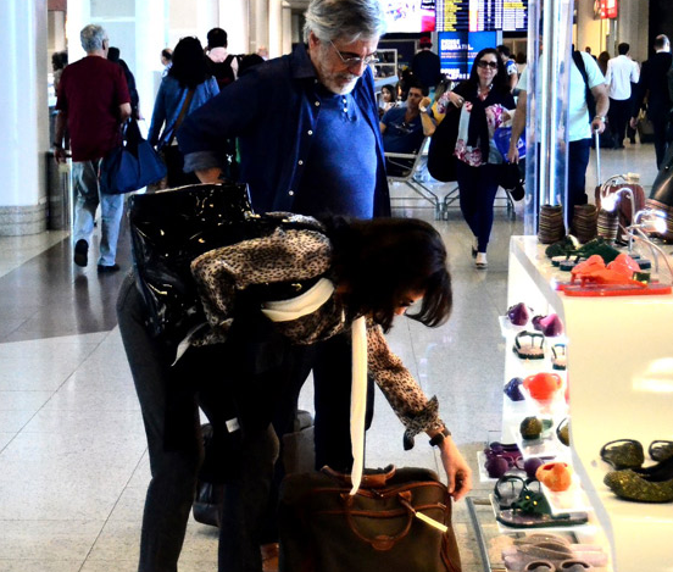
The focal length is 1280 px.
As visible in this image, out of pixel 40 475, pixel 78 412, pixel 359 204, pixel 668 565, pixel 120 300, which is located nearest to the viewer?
pixel 668 565

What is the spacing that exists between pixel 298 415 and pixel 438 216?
27.2ft

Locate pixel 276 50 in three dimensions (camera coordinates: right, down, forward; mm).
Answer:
(-1912, -7449, 40524)

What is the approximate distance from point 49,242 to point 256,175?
7081 millimetres

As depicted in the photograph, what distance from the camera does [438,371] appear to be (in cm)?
586

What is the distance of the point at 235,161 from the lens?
8.12m

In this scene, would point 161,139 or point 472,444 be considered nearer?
point 472,444

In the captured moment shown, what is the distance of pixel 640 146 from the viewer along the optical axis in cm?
2472

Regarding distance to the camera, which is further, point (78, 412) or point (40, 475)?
point (78, 412)

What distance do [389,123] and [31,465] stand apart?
890 cm

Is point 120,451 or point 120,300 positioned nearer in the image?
point 120,300

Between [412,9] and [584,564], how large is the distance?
46.0ft

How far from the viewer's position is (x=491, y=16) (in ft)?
53.1

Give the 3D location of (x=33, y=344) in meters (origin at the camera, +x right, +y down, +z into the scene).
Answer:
(-1.54, 0.30, 6.45)

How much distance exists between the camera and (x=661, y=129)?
621 inches

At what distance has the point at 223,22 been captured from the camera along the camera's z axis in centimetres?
2809

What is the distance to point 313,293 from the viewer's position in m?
2.66

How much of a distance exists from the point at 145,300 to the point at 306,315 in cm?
34

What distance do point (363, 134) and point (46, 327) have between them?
3698 millimetres

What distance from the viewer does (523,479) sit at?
11.2 ft

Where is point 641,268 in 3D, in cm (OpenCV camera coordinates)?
(71, -4, 298)

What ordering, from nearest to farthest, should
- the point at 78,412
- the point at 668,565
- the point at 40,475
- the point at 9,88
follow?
1. the point at 668,565
2. the point at 40,475
3. the point at 78,412
4. the point at 9,88

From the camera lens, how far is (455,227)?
11.3 metres
